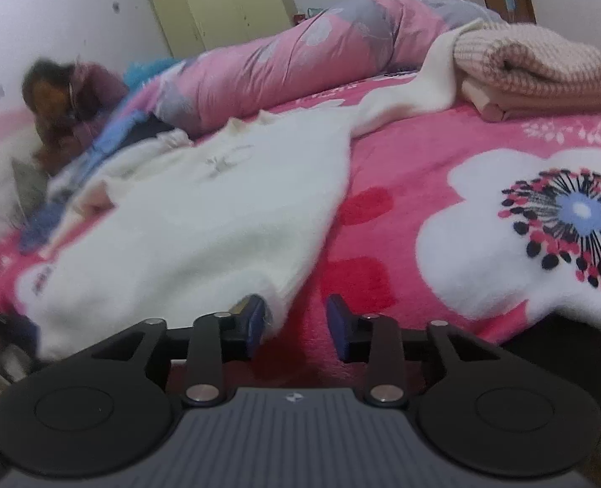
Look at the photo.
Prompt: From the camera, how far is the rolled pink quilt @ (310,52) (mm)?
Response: 717

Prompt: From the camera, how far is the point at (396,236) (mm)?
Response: 209

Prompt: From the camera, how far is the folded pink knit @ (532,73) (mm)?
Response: 263

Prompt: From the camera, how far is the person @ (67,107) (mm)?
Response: 851

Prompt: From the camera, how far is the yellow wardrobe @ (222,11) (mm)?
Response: 1844

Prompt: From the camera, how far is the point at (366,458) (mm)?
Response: 42

